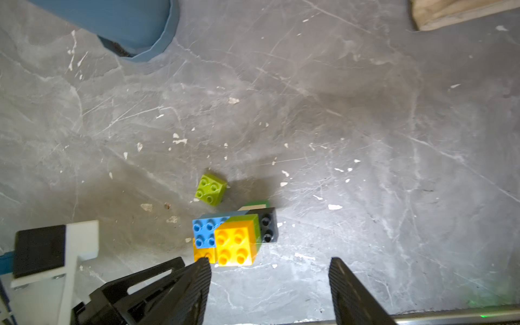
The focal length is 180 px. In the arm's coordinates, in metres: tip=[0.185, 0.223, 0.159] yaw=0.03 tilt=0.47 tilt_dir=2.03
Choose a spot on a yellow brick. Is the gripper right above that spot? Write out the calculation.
Yellow brick: at (235, 238)
Where the gripper would land: (291, 198)
Error right in the image ≈ -0.039 m
Error up in the image ≈ -0.013 m
Image right, in the arm's axes = (cos(yaw), sin(yaw)) = (cos(0.03), sin(0.03)) = (1.000, 0.030)
Image up, in the arm's axes = (-sin(yaw), cos(yaw)) = (-0.030, 1.000)
Move = error right × image right + error up × image up = -0.039 × (1.000, 0.030) + (-0.013) × (-0.030, 1.000) = (-0.039, -0.014) m
Goal = tip + move = (0.185, 0.223) + (-0.039, -0.014) = (0.146, 0.209) m
Length of the move = √((-0.039)² + (-0.014)²) = 0.041 m
Lined up (within 0.02 m)? 0.041 ≥ 0.02, so no
